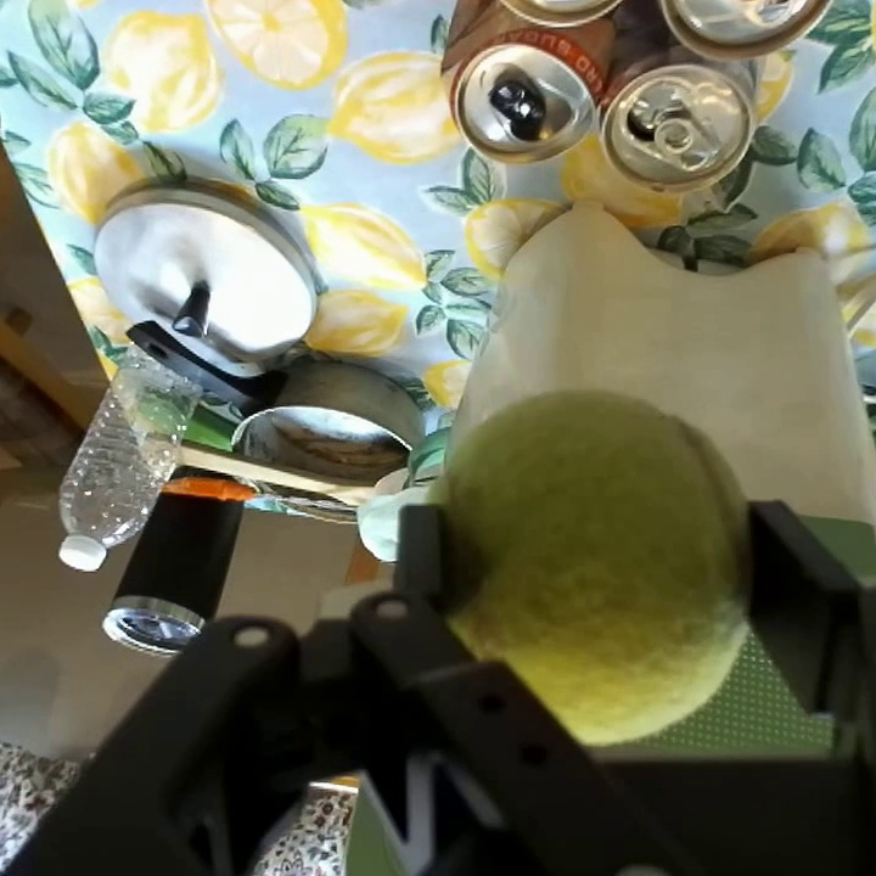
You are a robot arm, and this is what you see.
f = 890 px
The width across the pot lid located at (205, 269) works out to one hundred five millimetres.
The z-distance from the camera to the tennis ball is one hundred forty-two millimetres.
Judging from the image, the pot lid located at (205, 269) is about one hundred fifty-three millimetres long.
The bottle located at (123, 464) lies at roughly six hundred sixty millimetres from the camera.
